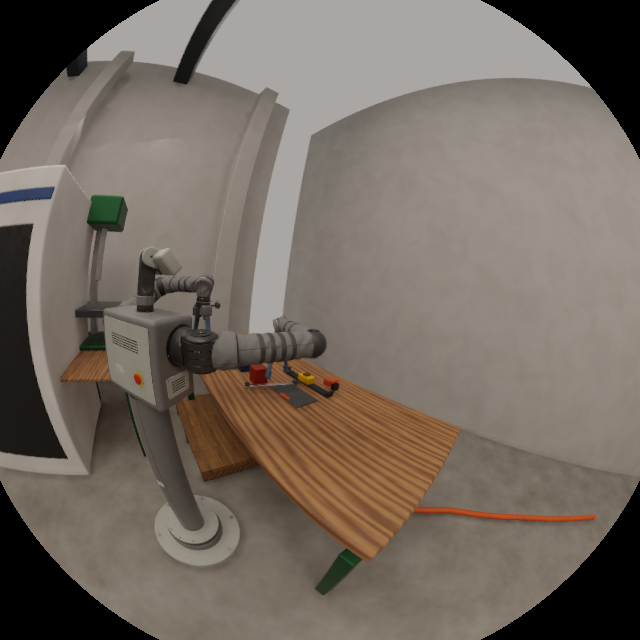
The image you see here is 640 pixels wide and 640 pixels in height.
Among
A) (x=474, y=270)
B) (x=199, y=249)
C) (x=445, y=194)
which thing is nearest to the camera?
(x=474, y=270)

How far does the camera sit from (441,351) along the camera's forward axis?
7.833 feet

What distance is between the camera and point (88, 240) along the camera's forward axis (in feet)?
3.413

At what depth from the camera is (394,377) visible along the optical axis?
286.9cm

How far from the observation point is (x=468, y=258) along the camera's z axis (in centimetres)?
210.4

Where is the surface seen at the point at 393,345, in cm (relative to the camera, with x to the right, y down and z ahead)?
(103.1, 35.8, 289.7)

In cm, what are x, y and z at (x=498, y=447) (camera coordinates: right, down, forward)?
(209.8, 149.9, 159.7)

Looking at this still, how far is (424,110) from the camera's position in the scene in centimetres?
211.2

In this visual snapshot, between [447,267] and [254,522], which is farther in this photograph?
[447,267]

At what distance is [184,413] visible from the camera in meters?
1.638

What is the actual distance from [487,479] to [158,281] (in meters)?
2.921

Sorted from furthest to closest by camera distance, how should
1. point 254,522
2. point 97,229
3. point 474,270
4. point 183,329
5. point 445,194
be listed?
point 445,194 > point 474,270 > point 97,229 > point 254,522 > point 183,329

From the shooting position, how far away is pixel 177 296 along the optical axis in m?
2.732

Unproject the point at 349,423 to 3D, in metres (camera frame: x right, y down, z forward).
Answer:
(0.135, 0.472, 0.902)

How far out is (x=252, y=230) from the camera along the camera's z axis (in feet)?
11.017

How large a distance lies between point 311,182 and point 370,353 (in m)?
3.851

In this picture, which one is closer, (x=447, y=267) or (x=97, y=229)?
(x=97, y=229)

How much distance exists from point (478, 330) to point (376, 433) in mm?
2042

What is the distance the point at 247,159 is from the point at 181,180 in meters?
1.068

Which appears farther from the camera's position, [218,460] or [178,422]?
[178,422]

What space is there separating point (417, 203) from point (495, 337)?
205.3 centimetres

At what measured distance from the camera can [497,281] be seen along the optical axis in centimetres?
185.6

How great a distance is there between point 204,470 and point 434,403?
2.650 metres
